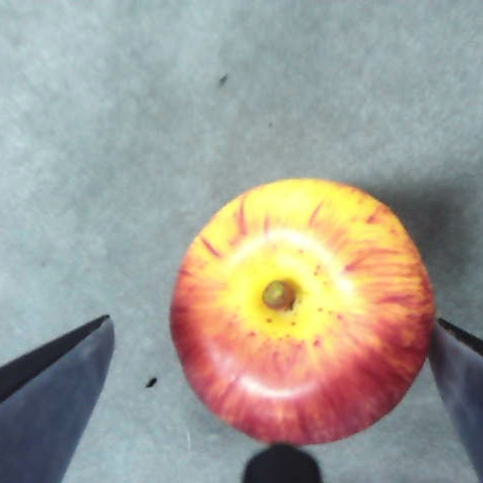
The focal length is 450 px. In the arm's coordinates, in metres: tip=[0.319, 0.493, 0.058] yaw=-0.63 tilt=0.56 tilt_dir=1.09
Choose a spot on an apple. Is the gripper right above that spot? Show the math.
Apple: pixel (301, 310)
Where the gripper would land: (275, 327)
Error right in the image ~ 0.008 m
Error up in the image ~ 0.004 m
Image right, in the arm's axes = (cos(yaw), sin(yaw)) = (cos(-0.63), sin(-0.63)) = (0.808, -0.589)
Image up, in the arm's axes = (-sin(yaw), cos(yaw)) = (0.589, 0.808)
Move = error right * image right + error up * image up = 0.008 * (0.808, -0.589) + 0.004 * (0.589, 0.808) = (0.009, -0.001) m
Goal = tip + move = (0.319, 0.493) + (0.009, -0.001) = (0.328, 0.492) m
Length of the move = sqrt(0.009**2 + (-0.001)**2) = 0.009 m
Lined up (within 0.02 m)? 0.009 < 0.02, so yes
